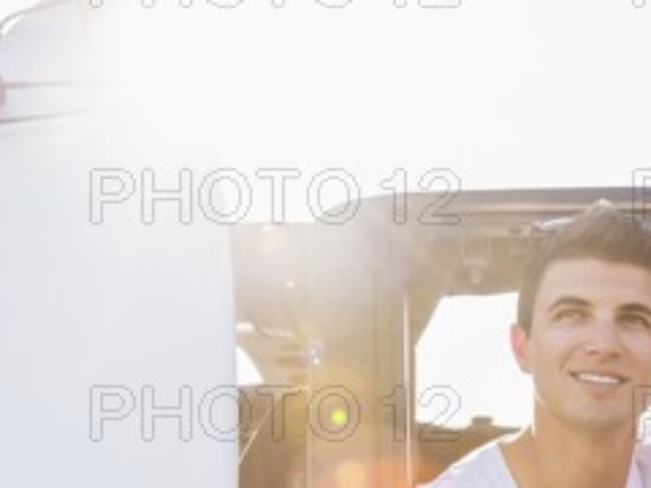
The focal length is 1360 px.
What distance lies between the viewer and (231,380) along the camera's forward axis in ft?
7.60

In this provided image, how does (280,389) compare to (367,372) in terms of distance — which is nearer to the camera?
(367,372)

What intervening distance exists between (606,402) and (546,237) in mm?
403

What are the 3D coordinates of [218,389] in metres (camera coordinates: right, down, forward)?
(-0.18, 0.25, 2.31)

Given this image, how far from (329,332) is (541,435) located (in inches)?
25.7

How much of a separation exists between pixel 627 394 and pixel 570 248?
0.33 meters

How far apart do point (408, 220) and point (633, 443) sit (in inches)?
29.6

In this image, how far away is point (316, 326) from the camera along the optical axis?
2.18m

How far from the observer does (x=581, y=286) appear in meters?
2.42

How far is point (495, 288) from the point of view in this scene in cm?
248

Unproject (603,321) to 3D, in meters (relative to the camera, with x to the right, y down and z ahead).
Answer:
(0.51, 0.14, 2.46)

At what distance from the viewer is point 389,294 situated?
7.12 ft

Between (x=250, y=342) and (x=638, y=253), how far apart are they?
2.43ft

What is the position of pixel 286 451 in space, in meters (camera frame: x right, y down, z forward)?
(-0.07, 0.37, 2.44)

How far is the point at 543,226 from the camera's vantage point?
2243 mm

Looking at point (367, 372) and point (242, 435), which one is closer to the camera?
point (367, 372)

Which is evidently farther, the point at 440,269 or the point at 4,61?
the point at 4,61

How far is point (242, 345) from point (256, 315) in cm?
17

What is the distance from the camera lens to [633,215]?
91.6 inches

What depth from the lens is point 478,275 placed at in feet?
7.61

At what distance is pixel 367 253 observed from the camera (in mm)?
2183
